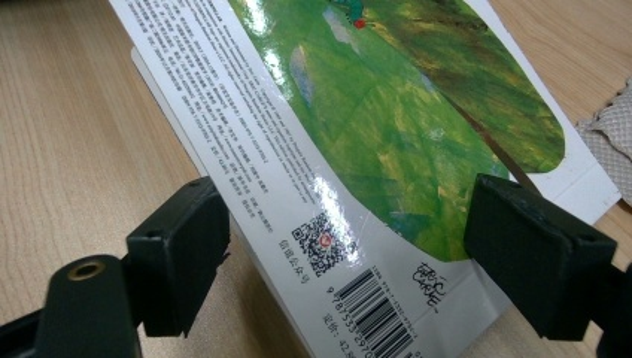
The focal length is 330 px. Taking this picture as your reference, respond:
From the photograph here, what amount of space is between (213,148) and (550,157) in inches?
4.83

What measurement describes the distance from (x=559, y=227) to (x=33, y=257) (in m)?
0.151

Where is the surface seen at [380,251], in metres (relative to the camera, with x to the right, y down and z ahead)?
(0.020, 0.022, 0.097)

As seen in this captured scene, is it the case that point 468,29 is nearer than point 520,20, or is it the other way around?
point 468,29

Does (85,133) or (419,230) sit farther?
(85,133)

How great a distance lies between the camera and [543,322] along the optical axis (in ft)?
0.206

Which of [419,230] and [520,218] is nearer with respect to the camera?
[520,218]

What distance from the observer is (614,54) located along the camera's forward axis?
0.595 ft

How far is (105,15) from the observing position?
16.9 cm

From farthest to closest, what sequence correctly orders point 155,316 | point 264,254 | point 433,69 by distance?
point 433,69 → point 264,254 → point 155,316

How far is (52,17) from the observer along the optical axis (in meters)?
0.166

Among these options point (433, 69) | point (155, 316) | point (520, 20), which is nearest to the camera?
point (155, 316)

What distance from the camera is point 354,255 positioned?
0.095 metres

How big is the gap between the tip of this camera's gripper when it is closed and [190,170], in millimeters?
62

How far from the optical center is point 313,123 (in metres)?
0.102

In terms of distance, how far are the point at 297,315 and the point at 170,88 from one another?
0.242 feet

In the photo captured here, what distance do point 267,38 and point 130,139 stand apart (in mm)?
74

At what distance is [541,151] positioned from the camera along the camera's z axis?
0.123 m

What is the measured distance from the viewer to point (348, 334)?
0.290 feet

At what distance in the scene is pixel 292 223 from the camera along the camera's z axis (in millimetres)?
93

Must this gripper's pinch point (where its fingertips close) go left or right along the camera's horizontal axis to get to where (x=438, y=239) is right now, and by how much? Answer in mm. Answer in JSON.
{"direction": "right", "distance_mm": 30}

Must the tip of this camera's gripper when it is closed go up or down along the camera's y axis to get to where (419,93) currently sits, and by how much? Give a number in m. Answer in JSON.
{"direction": "up", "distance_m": 0.036}

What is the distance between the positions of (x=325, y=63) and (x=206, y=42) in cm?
3.8

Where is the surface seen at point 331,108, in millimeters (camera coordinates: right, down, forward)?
(5, -23, 104)

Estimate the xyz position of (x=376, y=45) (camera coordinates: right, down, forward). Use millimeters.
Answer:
(21, -46, 113)

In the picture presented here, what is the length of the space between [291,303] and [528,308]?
5.6 cm

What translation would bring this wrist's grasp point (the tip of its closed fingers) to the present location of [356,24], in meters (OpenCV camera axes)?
(0.006, -0.060, 0.000)
